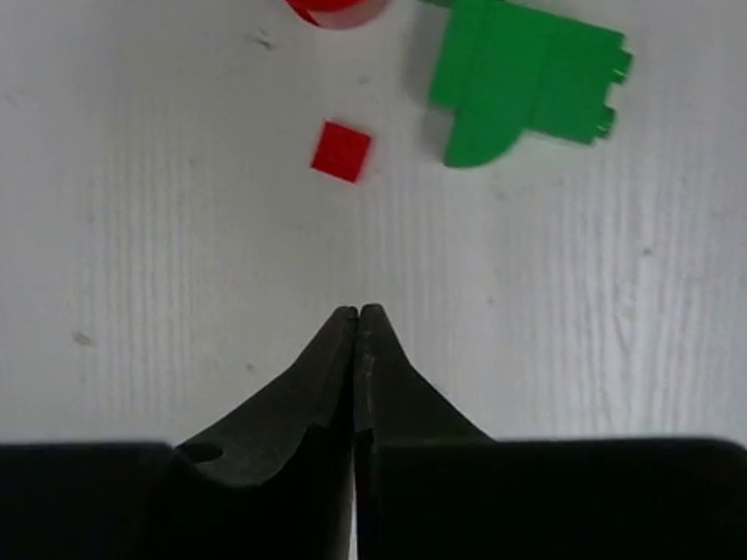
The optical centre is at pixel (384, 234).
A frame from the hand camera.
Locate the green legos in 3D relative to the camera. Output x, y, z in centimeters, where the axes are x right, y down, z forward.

(3.3, -4.9, 18.8)

